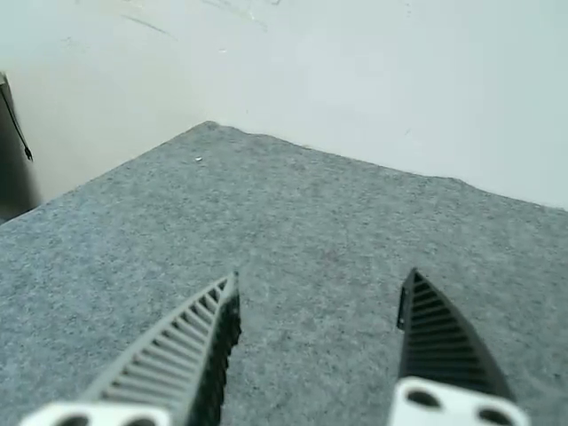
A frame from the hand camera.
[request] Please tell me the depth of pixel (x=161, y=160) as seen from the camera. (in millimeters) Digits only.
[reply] 498
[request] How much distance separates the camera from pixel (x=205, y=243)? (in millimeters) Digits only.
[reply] 365
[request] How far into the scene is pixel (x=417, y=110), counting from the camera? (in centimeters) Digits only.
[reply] 43.2
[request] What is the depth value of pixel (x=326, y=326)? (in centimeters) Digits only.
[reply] 28.9
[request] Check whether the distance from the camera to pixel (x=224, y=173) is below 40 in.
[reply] Yes.
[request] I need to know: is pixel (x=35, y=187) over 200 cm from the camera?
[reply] No.
